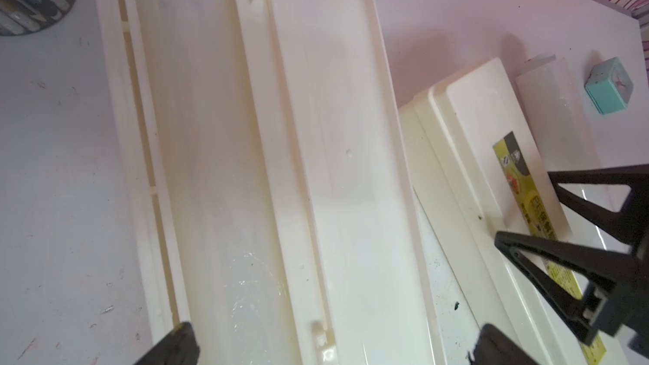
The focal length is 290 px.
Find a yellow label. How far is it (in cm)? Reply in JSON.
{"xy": [507, 150], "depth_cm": 24.6}
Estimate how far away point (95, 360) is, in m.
0.191
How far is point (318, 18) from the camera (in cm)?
18.3
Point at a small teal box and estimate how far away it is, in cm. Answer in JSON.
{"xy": [608, 85], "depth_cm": 43.6}
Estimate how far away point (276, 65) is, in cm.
17.4
